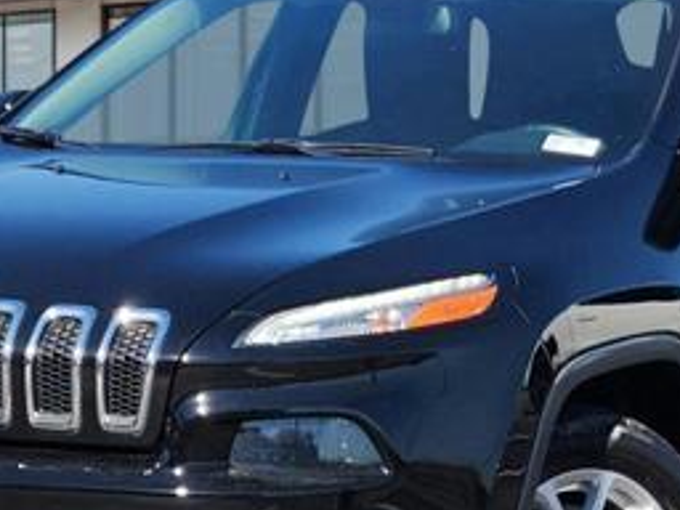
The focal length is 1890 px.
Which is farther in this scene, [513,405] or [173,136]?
[173,136]

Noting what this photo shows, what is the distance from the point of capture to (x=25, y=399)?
3259mm

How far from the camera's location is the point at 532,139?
4091mm

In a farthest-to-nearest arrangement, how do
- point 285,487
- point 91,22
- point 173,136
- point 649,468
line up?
point 91,22, point 173,136, point 649,468, point 285,487

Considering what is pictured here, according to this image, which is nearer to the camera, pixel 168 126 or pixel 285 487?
pixel 285 487

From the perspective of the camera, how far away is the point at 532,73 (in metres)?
4.32

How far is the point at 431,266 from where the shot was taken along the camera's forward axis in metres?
3.35

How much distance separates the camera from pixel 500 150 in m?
4.07

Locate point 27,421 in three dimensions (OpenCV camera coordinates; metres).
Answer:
(-0.54, 0.29, 3.26)

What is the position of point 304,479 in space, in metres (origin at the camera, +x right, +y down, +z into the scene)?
(-0.06, 0.38, 3.20)

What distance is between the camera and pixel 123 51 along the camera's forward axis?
195 inches

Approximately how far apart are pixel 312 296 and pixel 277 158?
899 millimetres

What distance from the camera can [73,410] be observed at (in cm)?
323

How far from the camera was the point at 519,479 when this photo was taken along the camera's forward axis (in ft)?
11.1

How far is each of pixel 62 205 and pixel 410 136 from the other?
878 mm

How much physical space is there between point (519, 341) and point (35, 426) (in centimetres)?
87

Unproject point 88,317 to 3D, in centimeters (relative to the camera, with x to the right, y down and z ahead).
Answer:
(-43, 11, 326)

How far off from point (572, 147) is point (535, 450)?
858mm

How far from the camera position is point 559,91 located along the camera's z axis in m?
4.25

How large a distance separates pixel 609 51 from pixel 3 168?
139 centimetres

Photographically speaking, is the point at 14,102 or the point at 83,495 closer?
the point at 83,495

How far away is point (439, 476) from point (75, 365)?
654 mm

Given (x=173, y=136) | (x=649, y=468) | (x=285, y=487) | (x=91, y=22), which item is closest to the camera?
(x=285, y=487)
